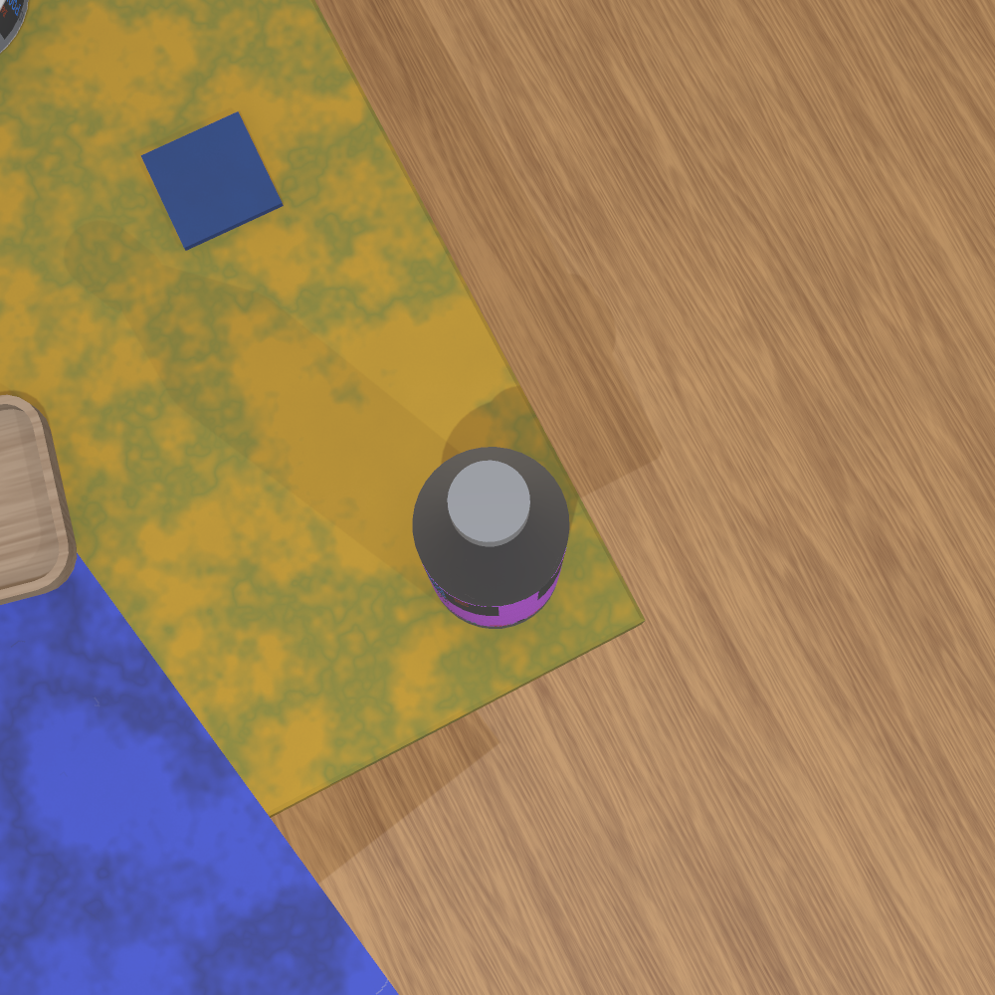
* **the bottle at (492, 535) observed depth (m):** 0.57
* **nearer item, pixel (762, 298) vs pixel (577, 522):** pixel (577, 522)
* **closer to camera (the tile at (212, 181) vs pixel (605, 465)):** tile at (212, 181)
